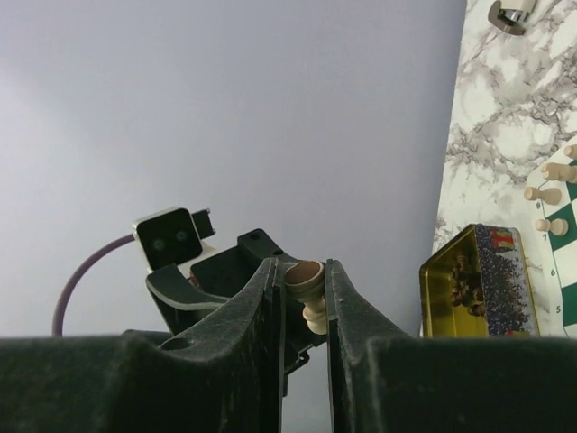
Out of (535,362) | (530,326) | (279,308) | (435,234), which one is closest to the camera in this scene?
(535,362)

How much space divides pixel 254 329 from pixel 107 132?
27.77 inches

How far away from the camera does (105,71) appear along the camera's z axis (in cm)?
68.9

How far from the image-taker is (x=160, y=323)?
71.5 cm

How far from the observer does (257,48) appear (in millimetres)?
687

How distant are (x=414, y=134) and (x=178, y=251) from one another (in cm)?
53.3

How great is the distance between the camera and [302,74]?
0.691m

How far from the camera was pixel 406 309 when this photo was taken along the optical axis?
0.730m

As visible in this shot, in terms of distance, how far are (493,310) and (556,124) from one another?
0.671ft

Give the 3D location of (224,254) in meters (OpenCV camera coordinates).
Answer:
(-0.047, 0.029, 0.297)

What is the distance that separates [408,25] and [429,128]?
0.186 meters

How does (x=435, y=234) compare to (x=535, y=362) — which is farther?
(x=435, y=234)

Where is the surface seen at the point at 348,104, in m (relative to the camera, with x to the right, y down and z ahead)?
(0.108, -0.201, 0.696)

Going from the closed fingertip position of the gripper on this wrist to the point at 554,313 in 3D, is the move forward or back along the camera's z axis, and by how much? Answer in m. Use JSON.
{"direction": "forward", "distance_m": 0.203}

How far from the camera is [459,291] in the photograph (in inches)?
20.46

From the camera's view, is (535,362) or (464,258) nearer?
(535,362)

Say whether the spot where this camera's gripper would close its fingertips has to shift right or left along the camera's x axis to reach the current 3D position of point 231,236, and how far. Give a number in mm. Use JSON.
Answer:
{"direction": "left", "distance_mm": 108}

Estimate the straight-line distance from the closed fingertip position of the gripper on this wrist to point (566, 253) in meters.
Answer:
0.326

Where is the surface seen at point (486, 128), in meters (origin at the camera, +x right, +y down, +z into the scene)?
(0.276, -0.122, 0.523)

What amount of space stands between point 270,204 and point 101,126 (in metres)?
0.318

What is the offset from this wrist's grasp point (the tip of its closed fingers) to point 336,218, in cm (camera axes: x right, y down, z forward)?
(8.2, -1.6, 56.5)

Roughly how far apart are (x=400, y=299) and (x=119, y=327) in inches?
20.20

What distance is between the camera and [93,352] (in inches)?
1.37

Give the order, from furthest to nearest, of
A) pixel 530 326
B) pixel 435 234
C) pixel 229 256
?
pixel 435 234, pixel 530 326, pixel 229 256

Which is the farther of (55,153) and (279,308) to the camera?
(55,153)

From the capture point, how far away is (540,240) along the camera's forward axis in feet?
1.267

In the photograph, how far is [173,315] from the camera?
0.250m
